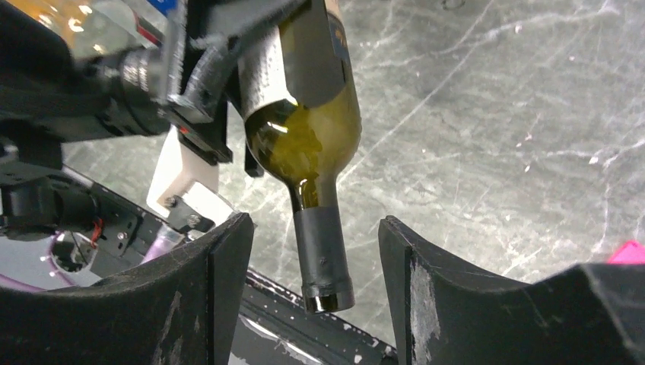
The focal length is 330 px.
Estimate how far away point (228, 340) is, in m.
0.114
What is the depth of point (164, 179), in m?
0.189
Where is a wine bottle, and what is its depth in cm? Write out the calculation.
Location: (301, 113)
Endpoints: (284, 22), (336, 310)
Size in pixels = √((336 − 284)² + (310 − 22)²) = 293 px
Physical size ≈ 16.5 cm
Depth = focal length × physical size / size in pixels = 330 × 16.5 / 293 = 18.6 cm
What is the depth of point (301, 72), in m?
0.188
